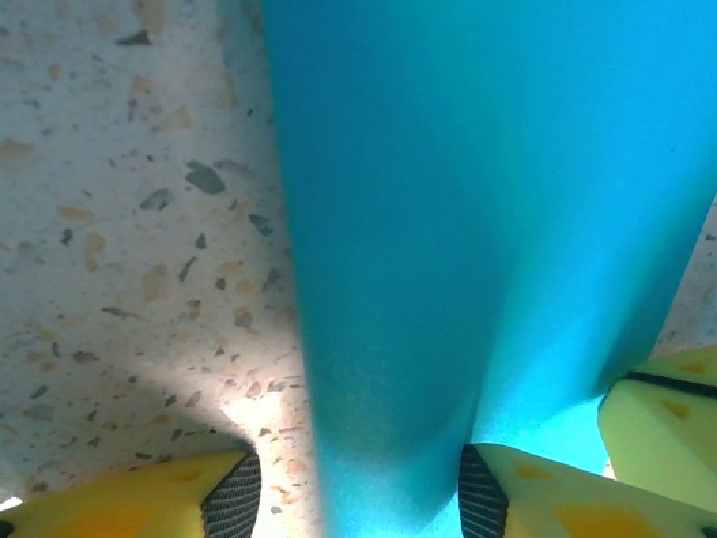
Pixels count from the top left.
Please determine whether the point at (559, 447) is closer to the camera than the point at (313, 136). nope
Could you estimate how far the point at (372, 76) is from the camera? roughly 6.1 cm
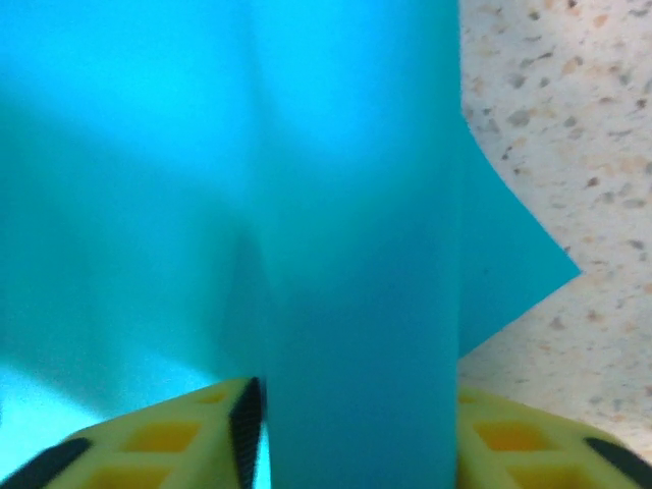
Please determine whether the point at (568, 430) is closer to the camera than the point at (124, 309). yep
Could you estimate how far the point at (82, 247) is from the camera? roughly 10.2 cm
